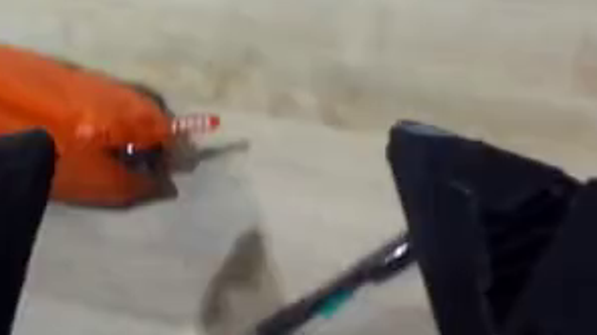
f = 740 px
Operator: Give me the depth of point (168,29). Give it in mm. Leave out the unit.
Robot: 480
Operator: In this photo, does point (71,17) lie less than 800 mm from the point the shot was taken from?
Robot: yes
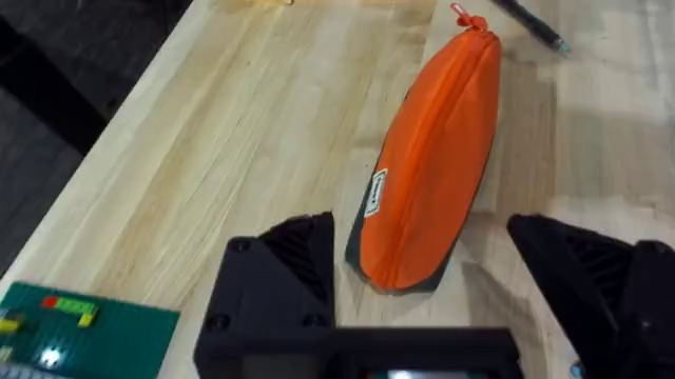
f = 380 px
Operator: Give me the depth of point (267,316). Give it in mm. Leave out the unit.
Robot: 132
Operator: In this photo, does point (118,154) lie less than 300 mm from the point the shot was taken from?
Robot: no
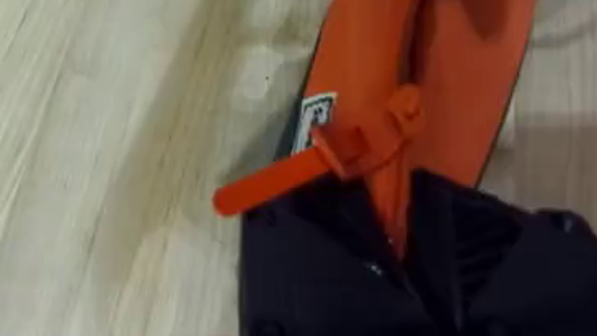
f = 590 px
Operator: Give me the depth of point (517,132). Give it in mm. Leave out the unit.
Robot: 283
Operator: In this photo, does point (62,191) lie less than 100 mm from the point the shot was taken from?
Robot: no
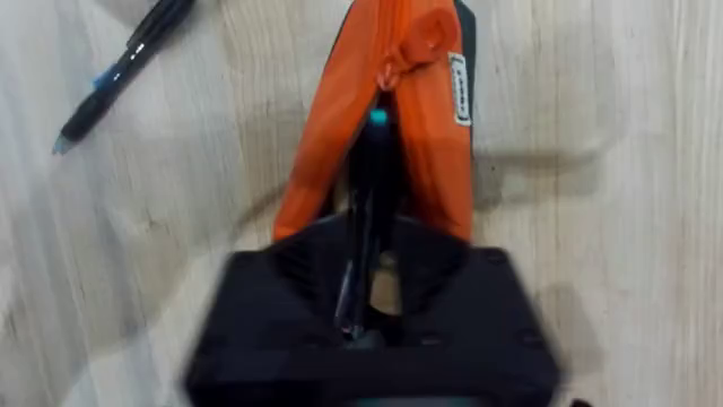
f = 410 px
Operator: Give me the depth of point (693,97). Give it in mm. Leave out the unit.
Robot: 250
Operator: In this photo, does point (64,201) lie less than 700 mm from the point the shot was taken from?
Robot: yes
